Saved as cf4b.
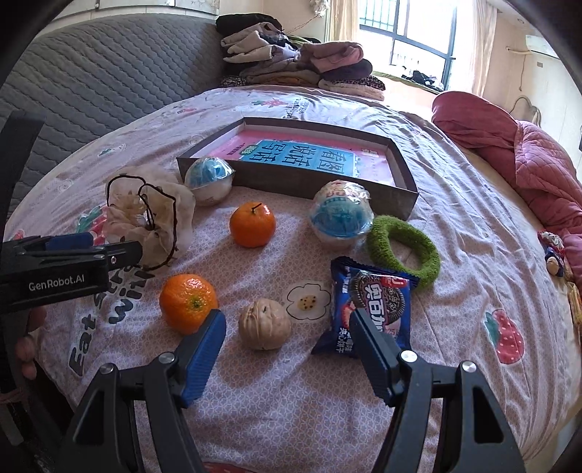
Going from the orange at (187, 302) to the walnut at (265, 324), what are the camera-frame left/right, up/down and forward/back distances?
48 mm to the right, then 11 mm down, then 2 mm back

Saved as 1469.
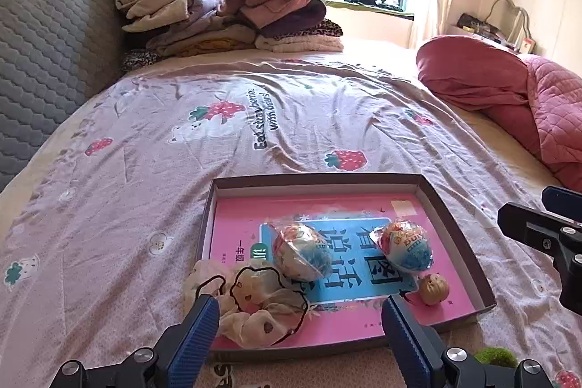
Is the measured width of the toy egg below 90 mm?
yep

